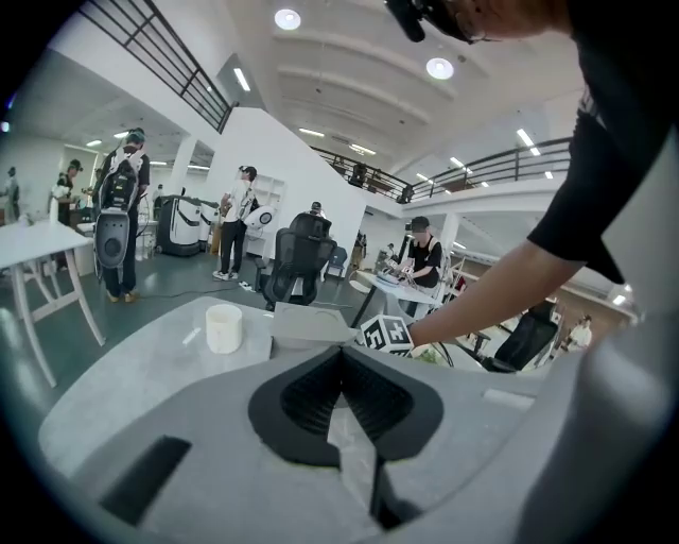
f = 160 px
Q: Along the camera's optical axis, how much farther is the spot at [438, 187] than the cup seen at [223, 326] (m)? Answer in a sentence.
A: The spot at [438, 187] sits 3.88 metres further back.
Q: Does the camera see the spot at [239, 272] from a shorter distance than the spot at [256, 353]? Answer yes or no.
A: No.
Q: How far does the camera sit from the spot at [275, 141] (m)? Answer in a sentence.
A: I'd say 3.01 metres.
